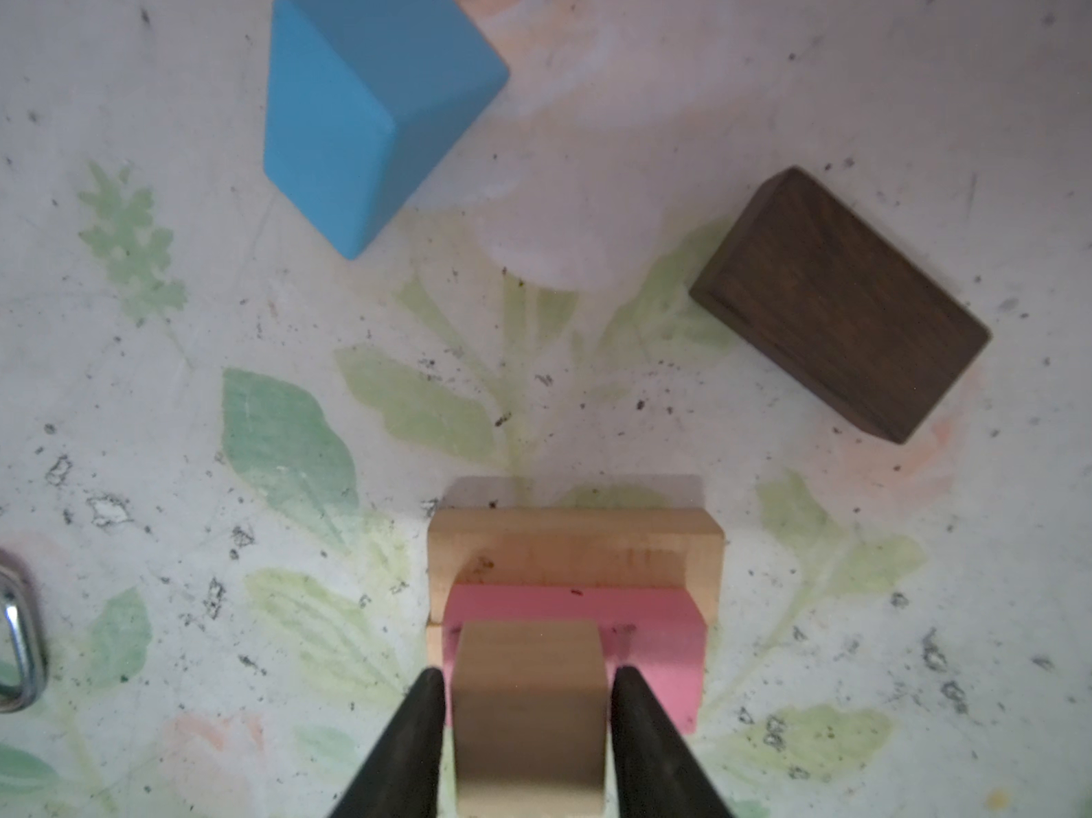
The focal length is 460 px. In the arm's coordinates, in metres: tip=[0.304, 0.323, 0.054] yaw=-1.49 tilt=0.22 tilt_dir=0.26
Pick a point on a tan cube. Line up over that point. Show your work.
Tan cube: at (529, 696)
Spot straight below the gripper: (522, 696)
Error right in the image ≈ 0.002 m
Error up in the image ≈ 0.010 m
Image right, in the arm's axes = (cos(yaw), sin(yaw)) = (cos(-1.49), sin(-1.49)) = (0.081, -0.997)
Image up, in the arm's axes = (-sin(yaw), cos(yaw)) = (0.997, 0.081)
Move = error right × image right + error up × image up = 0.002 × (0.081, -0.997) + 0.010 × (0.997, 0.081) = (0.010, -0.001) m
Goal = tip + move = (0.304, 0.323) + (0.010, -0.001) = (0.314, 0.322) m
Length of the move = √(0.010² + (-0.001)²) = 0.010 m
Lined up before moving (within 0.02 m)? 0.010 < 0.02, so yes
